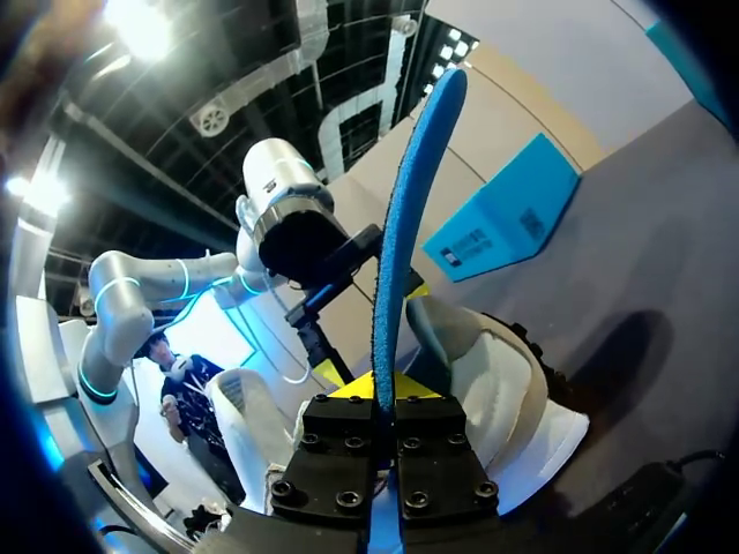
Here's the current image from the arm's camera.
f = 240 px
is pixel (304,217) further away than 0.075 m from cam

Yes

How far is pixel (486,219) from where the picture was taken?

0.38 m

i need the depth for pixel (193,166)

3.09 m

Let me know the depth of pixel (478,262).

0.50 m

